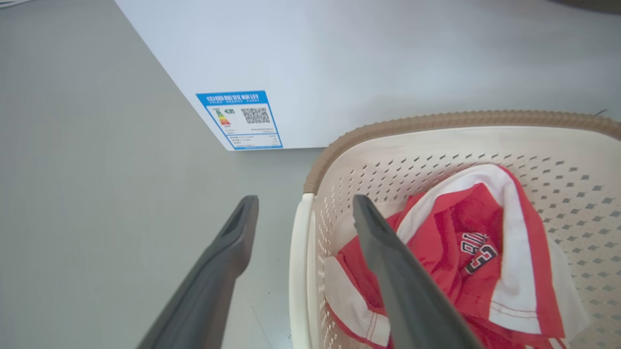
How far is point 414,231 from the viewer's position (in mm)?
226

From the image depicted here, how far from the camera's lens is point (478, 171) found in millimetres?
229

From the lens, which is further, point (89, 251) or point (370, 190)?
point (89, 251)

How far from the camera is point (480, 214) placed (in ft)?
0.77

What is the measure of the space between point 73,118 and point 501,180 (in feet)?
2.28

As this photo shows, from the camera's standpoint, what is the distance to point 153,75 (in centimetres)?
46.2

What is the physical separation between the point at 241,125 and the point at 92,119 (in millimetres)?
360

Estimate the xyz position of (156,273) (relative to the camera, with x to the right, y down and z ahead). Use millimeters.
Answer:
(-201, 142, 305)

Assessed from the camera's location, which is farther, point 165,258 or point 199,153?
point 199,153

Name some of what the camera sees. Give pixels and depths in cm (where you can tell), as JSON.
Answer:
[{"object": "handle", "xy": [297, 272]}, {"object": "white washer", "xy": [339, 58], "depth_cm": 19.3}, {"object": "shirt", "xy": [465, 242], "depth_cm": 23.0}, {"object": "blue label", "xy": [240, 119], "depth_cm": 28.0}]

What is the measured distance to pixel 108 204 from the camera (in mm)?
357

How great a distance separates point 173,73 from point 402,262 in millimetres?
241

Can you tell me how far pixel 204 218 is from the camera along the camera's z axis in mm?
330

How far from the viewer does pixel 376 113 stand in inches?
10.26

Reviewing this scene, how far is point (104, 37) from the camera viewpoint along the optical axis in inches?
21.32

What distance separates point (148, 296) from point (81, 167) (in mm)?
268

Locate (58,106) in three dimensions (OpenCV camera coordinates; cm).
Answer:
(-51.9, -12.4, 46.3)

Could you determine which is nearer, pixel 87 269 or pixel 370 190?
pixel 370 190
